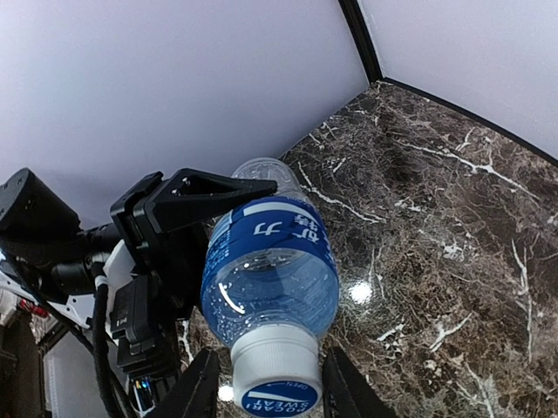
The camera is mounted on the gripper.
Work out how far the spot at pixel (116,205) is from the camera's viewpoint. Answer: Relative to the camera, the spot at pixel (116,205) sits at a depth of 17 centimeters.
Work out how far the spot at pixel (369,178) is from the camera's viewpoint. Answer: Relative to the camera, the spot at pixel (369,178) sits at a depth of 50 centimeters.
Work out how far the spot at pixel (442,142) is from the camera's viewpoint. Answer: Relative to the camera, the spot at pixel (442,142) sits at a depth of 47 centimeters.
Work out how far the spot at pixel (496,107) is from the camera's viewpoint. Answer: Relative to the camera, the spot at pixel (496,107) sits at a depth of 42 centimeters.
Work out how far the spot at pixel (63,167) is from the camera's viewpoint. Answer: Relative to the camera, the spot at pixel (63,167) sits at a depth of 48 centimeters.
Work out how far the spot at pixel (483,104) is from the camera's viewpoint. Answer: Relative to the camera, the spot at pixel (483,104) sits at a depth of 44 centimeters.
